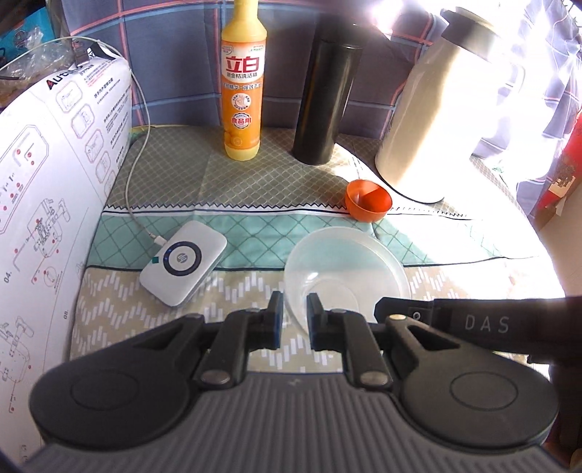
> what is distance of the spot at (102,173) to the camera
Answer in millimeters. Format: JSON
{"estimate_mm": 301}
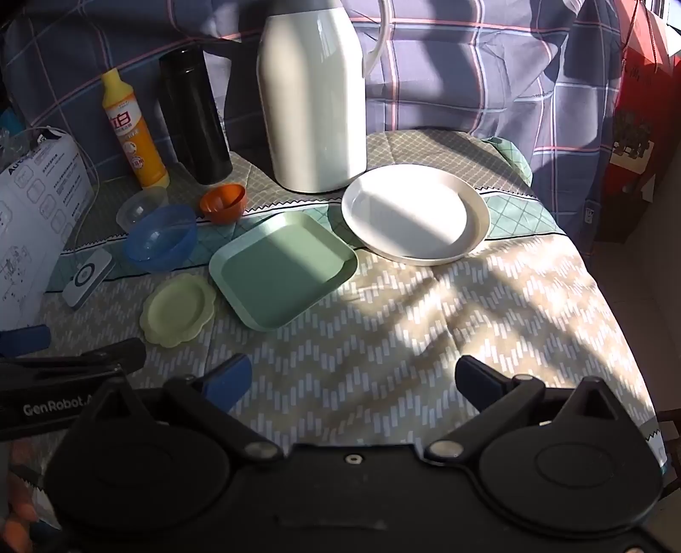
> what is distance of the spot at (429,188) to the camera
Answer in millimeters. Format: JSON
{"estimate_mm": 431}
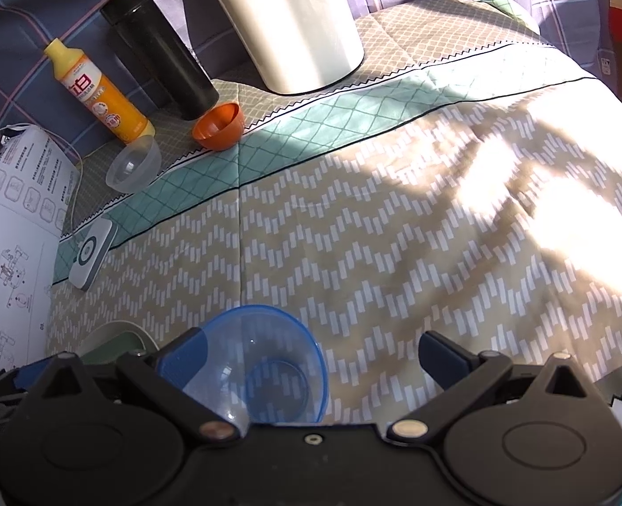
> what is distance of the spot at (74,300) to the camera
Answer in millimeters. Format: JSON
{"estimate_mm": 368}
